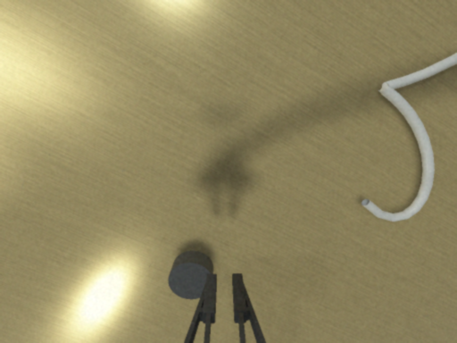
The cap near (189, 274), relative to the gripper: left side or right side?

The answer is left.

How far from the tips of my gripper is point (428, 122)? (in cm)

My estimate: 19.2 centimeters.

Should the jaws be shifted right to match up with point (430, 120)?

yep

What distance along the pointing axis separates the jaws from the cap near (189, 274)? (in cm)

It's 3.1 centimeters.

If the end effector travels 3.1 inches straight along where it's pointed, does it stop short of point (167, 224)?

nope

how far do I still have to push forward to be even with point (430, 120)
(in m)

That'd be 0.044 meters.

